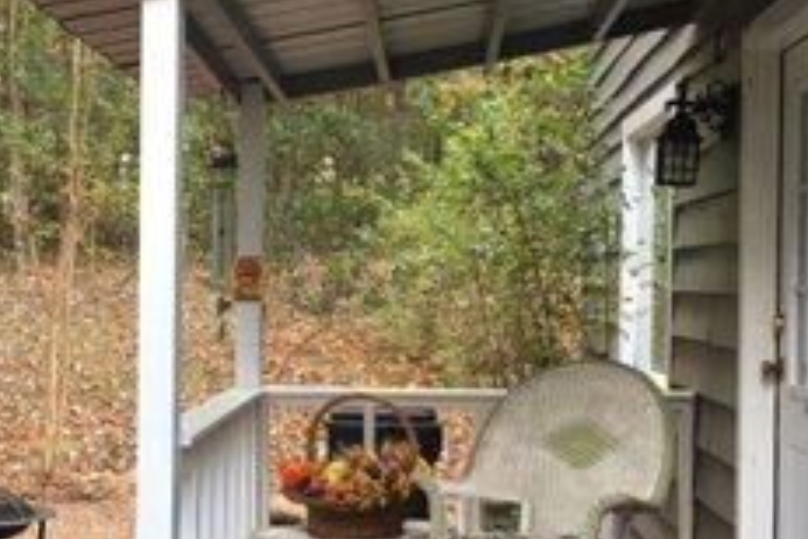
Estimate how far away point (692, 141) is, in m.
4.69
